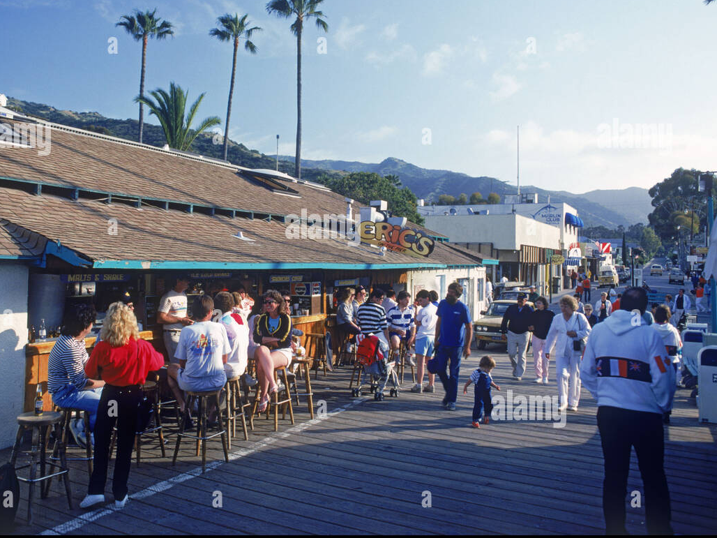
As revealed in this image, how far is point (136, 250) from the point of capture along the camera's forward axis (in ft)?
24.0

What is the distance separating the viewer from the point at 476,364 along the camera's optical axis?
45.7ft

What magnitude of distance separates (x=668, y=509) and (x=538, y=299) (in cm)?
771

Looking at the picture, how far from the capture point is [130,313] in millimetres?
4840

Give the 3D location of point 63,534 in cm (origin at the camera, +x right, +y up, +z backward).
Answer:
(-241, -216, -430)

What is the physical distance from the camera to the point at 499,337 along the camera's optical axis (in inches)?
673

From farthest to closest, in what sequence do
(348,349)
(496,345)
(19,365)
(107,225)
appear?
(496,345) → (348,349) → (107,225) → (19,365)

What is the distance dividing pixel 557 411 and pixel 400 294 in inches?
131

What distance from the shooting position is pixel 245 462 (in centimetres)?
609

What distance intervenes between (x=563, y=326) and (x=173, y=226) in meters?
6.92

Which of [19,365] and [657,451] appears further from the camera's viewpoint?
[19,365]

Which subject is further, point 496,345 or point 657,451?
point 496,345

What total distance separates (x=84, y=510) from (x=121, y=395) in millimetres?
1081

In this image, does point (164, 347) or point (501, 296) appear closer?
point (164, 347)

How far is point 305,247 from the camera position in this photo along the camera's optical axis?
39.3 feet

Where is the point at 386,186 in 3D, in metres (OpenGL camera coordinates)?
(2.41, 7.19, -47.37)

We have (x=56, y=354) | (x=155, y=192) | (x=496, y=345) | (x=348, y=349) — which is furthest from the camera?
(x=496, y=345)

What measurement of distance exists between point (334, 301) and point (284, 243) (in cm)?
304

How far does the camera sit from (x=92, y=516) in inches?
182

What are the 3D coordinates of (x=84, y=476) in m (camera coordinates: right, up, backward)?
(-2.95, -2.24, -5.69)

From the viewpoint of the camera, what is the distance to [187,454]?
640 centimetres

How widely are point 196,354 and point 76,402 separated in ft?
4.14

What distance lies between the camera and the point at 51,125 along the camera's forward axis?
1185cm
